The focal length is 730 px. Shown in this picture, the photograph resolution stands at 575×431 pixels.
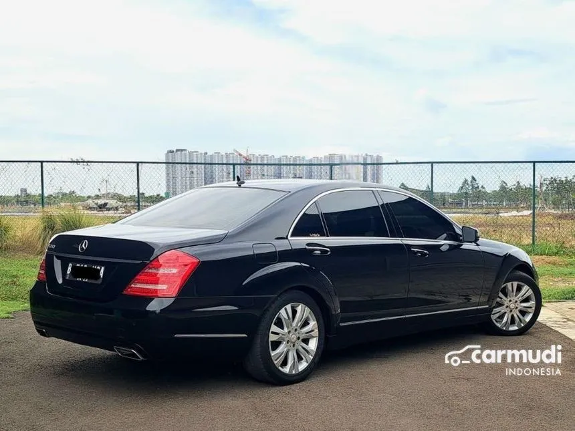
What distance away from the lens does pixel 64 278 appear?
5.58 m

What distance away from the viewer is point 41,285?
581 cm

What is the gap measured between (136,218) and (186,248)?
1.36m

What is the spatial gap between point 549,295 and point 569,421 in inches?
241

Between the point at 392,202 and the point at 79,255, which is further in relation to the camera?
the point at 392,202

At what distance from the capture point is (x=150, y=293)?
5.10 m

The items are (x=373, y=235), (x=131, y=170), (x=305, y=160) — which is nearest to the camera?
(x=373, y=235)

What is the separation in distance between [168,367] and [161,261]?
1482mm

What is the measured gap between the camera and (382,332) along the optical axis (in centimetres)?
642

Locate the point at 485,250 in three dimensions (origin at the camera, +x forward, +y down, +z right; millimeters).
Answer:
(7457, 353, 2015)

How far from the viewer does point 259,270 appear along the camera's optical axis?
5.46 metres

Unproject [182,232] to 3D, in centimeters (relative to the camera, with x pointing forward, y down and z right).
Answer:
(561, 13, -80)

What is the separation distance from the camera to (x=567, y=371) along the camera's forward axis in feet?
20.4

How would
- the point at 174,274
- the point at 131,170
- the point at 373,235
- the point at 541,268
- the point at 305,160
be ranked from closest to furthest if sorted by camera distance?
the point at 174,274 → the point at 373,235 → the point at 541,268 → the point at 131,170 → the point at 305,160

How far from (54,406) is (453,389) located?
2.91 metres

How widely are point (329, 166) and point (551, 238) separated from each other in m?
5.66

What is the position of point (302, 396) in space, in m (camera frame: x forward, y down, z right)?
(5.36, 1.32, 0.11)

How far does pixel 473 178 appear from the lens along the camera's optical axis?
17953 millimetres

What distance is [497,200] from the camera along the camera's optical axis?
18.0 meters

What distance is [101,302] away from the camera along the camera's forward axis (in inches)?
206

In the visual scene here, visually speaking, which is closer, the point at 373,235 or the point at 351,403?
the point at 351,403

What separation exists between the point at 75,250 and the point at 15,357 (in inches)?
63.3

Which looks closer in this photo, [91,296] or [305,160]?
[91,296]
